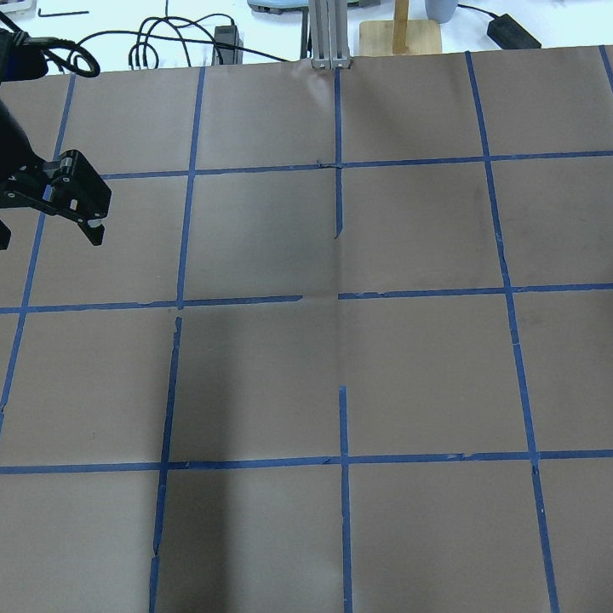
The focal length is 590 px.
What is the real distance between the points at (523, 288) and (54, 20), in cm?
113.8
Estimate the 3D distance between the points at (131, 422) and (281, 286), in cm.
28.8
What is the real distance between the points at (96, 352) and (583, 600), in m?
0.718
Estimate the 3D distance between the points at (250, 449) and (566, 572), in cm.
42.0
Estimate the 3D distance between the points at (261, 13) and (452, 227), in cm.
66.9
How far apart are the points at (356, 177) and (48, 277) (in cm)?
51.0
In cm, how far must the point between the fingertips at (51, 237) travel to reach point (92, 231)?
5.3
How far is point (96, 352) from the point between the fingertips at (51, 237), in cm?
33.8
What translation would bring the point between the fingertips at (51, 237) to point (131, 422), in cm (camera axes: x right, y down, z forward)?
-1.0, 22.6, 26.0
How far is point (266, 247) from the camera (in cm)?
92.7
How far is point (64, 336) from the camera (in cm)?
88.0
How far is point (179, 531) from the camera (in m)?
0.762
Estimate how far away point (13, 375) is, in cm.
86.3
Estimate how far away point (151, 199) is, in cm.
97.9
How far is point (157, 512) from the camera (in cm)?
77.3
